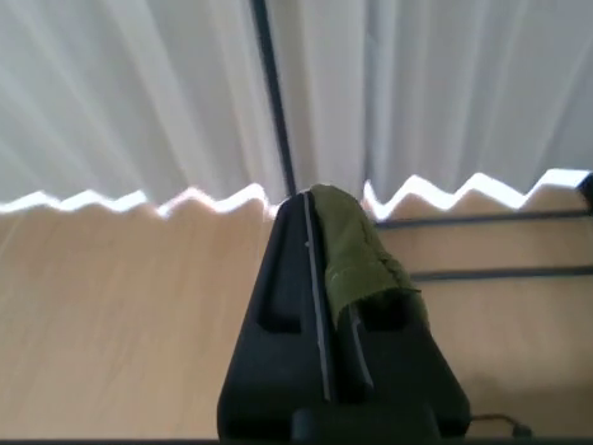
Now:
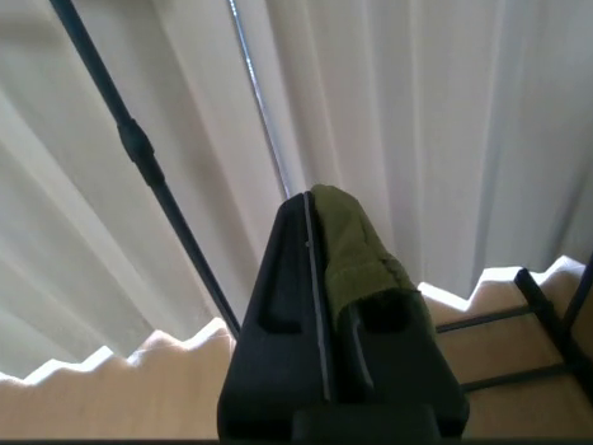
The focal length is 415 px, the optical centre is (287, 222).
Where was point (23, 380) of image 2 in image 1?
[59, 205]
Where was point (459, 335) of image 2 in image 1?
[506, 228]
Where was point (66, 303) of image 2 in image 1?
[110, 123]
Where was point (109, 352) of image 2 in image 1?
[143, 198]
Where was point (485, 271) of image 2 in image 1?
[548, 172]
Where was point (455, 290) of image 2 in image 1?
[512, 184]
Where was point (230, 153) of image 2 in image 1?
out of view
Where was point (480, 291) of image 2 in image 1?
[538, 191]
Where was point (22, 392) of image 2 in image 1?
[57, 217]
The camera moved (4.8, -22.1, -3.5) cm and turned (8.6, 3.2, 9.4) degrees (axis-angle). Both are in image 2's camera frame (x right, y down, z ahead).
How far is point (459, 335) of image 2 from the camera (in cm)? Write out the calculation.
Same point in image 1: (506, 228)
Lens distortion: small
Without the rotation = (506, 228) rotated by (-8.6, -3.2, -9.4) degrees = (482, 256)
Disparity in y = 256 − 335 = -79 px
Pixels from centre = 256 − 222 = 34 px
Depth = (focal length × move down − pixels from centre × move ahead) ÷ disparity = (415 × (-22.1) − 34 × (-3.5)) ÷ (-79) = (-9171.5 − (-119)) ÷ (-79) = -9052.5 ÷ (-79) = 114.6 cm
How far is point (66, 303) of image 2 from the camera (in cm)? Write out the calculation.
Same point in image 1: (110, 123)
Lens distortion: small
Without the rotation = (110, 123) rotated by (-8.6, -3.2, -9.4) degrees = (77, 217)
Disparity in y = 217 − 303 = -86 px
Pixels from centre = 217 − 222 = -5 px
Depth = (focal length × move down − pixels from centre × move ahead) ÷ disparity = (415 × (-22.1) − (-5) × (-3.5)) ÷ (-86) = (-9171.5 − 17.5) ÷ (-86) = -9189 ÷ (-86) = 106.8 cm
